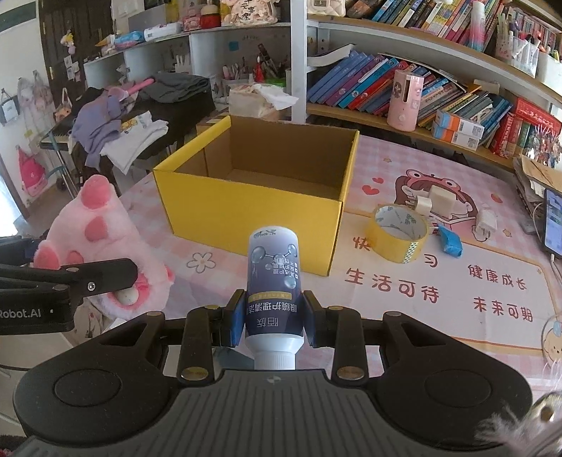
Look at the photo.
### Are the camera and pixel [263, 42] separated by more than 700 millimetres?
Yes.

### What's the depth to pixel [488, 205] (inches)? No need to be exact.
Around 18 inches.

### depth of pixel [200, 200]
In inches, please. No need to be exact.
It's 12 inches away.

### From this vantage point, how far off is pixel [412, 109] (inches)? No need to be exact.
The camera is 23 inches from pixel [412, 109].

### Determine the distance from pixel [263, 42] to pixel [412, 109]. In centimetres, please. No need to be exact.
approx 64 centimetres

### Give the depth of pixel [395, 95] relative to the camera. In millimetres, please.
I'd say 592 millimetres.

